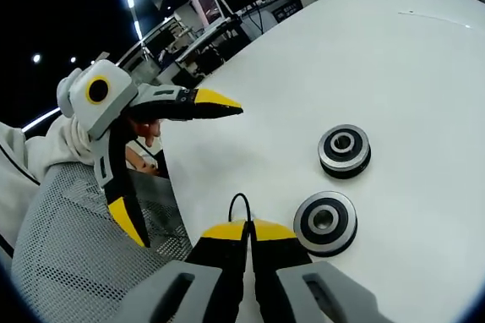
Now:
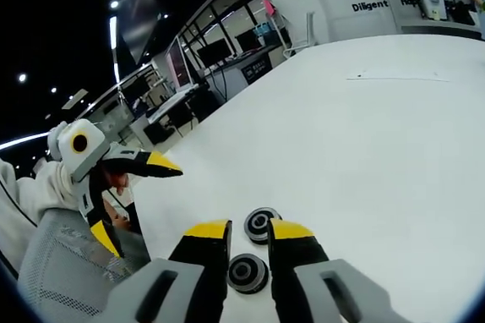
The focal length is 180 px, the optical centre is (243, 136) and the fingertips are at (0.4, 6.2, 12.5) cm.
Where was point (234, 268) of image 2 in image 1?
[310, 216]
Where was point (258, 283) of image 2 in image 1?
[349, 237]
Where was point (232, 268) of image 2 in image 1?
[307, 217]
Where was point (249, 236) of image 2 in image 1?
[326, 165]
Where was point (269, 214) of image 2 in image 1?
[352, 132]
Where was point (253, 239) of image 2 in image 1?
[331, 170]
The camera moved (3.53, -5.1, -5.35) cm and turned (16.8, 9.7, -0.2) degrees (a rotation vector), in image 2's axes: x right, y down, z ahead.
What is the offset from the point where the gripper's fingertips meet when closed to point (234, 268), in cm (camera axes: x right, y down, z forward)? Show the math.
In image 1: (310, 216)
Lens distortion: too large to triangulate
Depth by eye ≈ 14.1 cm
Right of the camera ≈ -0.9 cm
Down from the camera ≈ 13.0 cm
From the fingertips = (right, down, depth) − fingertips = (-0.9, 13.0, 14.1) − (0.4, 6.2, 12.5) = (-1.3, 6.8, 1.6) cm
Would closing now pinch that exact spot? no
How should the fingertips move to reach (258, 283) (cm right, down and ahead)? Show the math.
In image 1: (349, 237)
Lens distortion: too large to triangulate
Depth by eye ≈ 12.1 cm
Right of the camera ≈ 1.3 cm
Down from the camera ≈ 13.3 cm
From the fingertips = (right, down, depth) − fingertips = (1.3, 13.3, 12.1) − (0.4, 6.2, 12.5) = (0.9, 7.1, -0.4) cm
Would closing now pinch that exact spot? no
